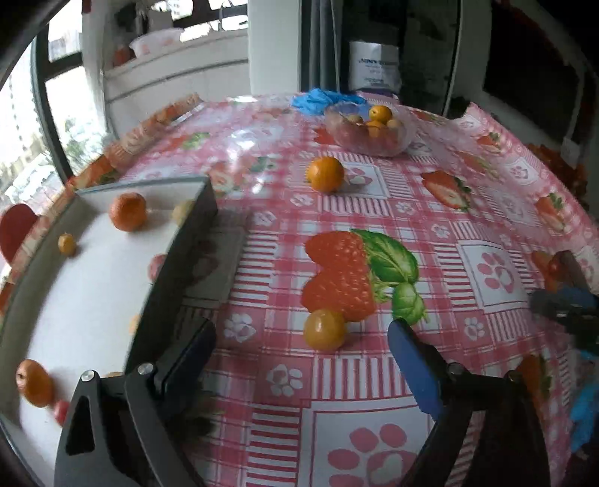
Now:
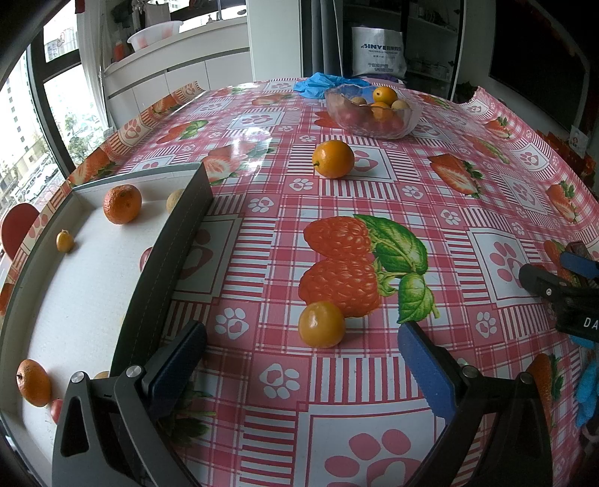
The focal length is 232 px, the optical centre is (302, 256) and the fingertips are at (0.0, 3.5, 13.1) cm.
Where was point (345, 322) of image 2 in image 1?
[345, 326]
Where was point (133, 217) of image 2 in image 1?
[139, 225]
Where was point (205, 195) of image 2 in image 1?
[210, 207]
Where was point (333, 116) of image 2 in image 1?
[331, 134]
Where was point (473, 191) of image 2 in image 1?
[462, 205]
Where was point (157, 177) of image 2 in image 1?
[162, 187]
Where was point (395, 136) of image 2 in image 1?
[389, 153]
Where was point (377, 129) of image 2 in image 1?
[373, 147]
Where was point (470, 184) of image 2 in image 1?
[460, 199]
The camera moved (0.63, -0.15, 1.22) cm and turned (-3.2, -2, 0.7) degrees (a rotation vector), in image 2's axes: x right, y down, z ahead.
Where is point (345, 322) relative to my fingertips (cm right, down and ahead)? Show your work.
In image 1: (345, 326)
Lens distortion: too large to triangulate
Estimated depth: about 11.7 cm
Right of the camera: about 2.3 cm
Down from the camera: about 3.5 cm
Offset = (right, down, depth) - fingertips = (2.3, 3.5, 11.7) - (0.0, 3.5, 13.1) = (2.3, 0.0, -1.4) cm
Between the fingers? maybe
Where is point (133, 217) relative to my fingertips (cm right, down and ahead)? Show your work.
In image 1: (139, 225)
Lens distortion: too large to triangulate
Estimated depth: about 16.2 cm
Right of the camera: about -14.8 cm
Down from the camera: about -3.4 cm
Offset = (right, down, depth) - fingertips = (-14.8, -3.4, 16.2) - (0.0, 3.5, 13.1) = (-14.8, -6.9, 3.1) cm
Between the fingers? no
